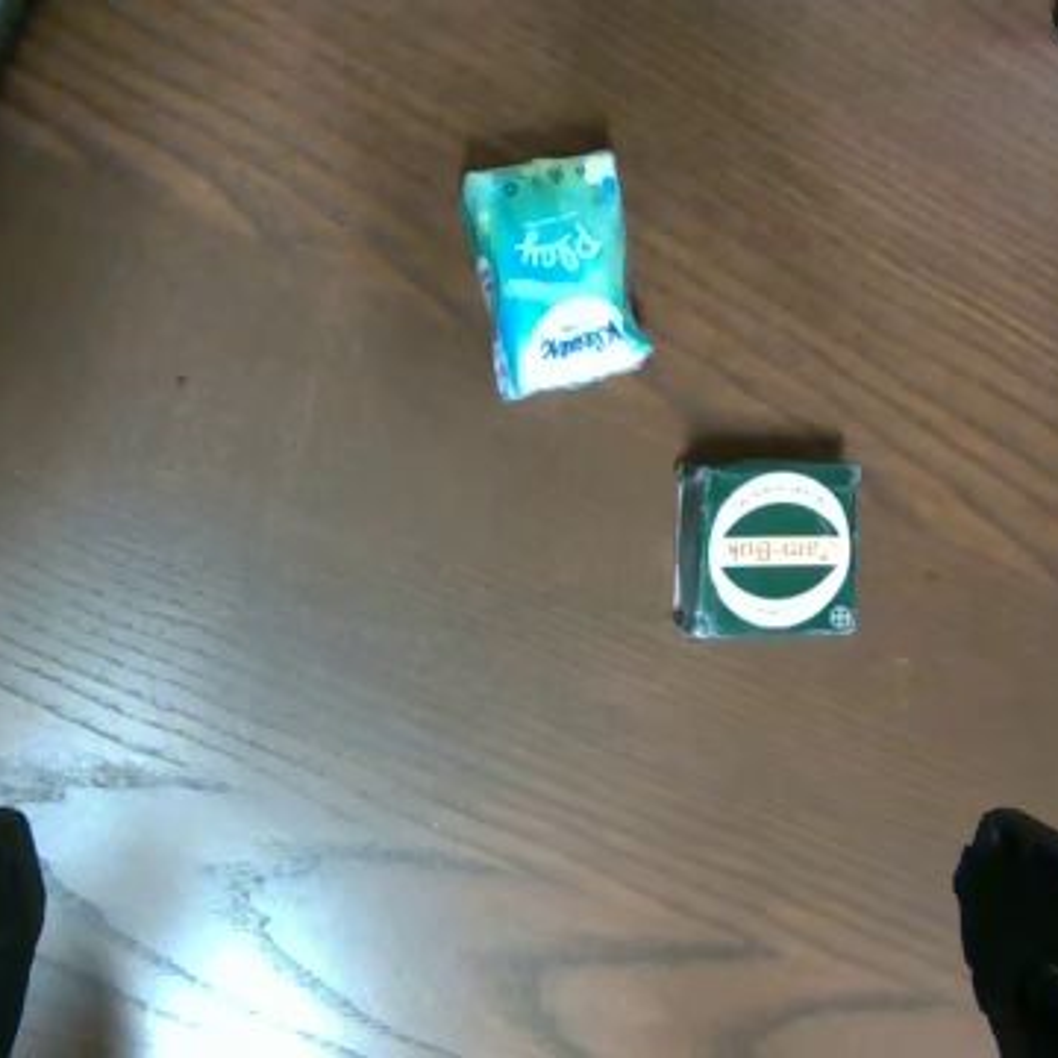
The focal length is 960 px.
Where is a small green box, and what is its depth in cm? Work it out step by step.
Position in the image: (768, 512)
Opposite edges: (678, 547), (854, 552)
Span in pixels = sqrt((854 - 678)^2 + (552 - 547)^2) = 176 px
True span: about 6.6 cm
Distance from the camera = focal length * true span / span in pixels = 960 * 6.6 / 176 = 36.0 cm
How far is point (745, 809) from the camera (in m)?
0.376
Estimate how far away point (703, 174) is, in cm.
35.7
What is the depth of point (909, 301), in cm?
37.5
